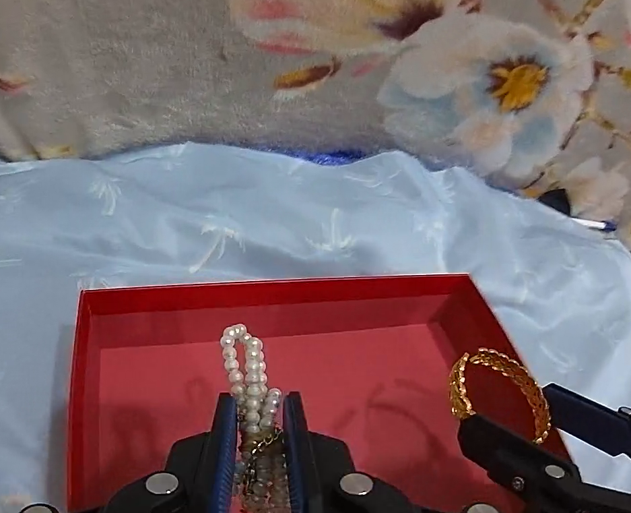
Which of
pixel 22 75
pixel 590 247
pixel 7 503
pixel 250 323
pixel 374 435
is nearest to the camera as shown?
pixel 7 503

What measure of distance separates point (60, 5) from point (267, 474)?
336 millimetres

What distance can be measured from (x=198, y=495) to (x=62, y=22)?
33.6 cm

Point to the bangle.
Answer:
(500, 390)

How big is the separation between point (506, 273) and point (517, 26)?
215 millimetres

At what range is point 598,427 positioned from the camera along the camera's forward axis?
0.474ft

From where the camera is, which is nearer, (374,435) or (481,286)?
(374,435)

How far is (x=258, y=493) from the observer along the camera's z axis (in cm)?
10.5

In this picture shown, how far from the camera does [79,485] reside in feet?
0.414

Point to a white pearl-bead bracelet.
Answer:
(248,367)

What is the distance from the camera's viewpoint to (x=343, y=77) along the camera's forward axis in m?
0.332

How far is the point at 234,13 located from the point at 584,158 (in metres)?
0.408

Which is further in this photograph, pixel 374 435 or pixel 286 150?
pixel 286 150

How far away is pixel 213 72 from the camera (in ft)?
1.023

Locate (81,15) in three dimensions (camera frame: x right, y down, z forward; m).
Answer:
(-0.169, -0.192, 0.242)

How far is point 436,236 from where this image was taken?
0.333 meters

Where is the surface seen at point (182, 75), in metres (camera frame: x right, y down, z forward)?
(-0.105, -0.152, 0.308)

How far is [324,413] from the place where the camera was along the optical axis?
22.0cm

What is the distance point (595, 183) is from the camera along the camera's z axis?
43.8 cm
